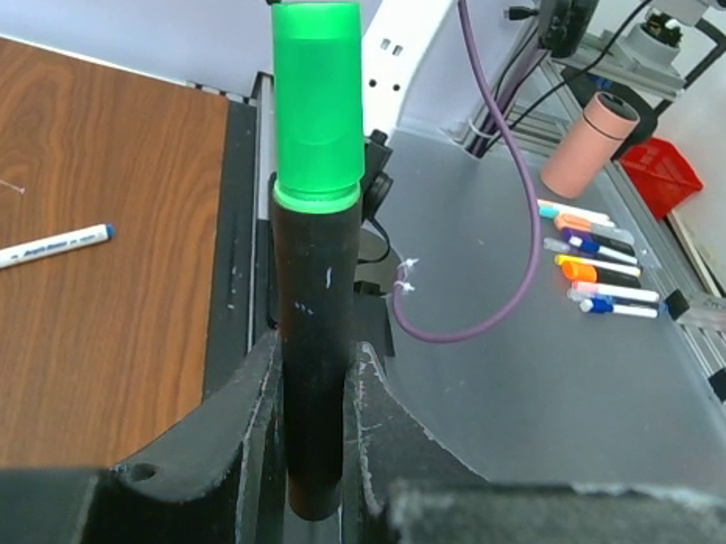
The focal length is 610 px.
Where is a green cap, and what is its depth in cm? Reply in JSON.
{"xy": [315, 35], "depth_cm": 9.6}
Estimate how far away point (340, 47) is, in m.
0.097
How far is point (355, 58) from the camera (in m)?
0.101
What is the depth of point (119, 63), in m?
0.739
